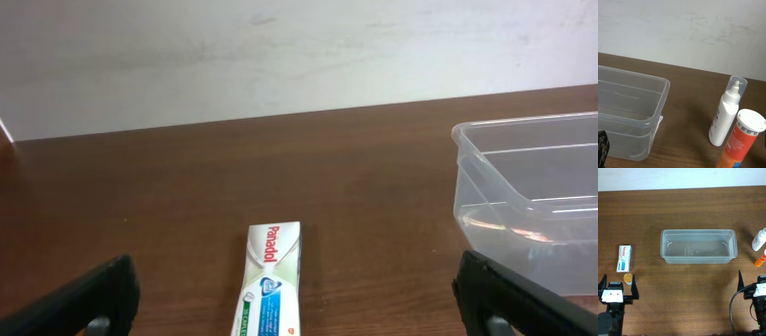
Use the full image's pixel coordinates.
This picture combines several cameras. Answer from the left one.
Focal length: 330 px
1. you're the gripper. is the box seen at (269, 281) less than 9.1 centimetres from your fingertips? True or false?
False.
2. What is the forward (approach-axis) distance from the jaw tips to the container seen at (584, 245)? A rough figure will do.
The forward distance from the fingertips along the approach axis to the container seen at (584, 245) is 4 inches.
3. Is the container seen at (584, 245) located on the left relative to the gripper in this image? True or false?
False.
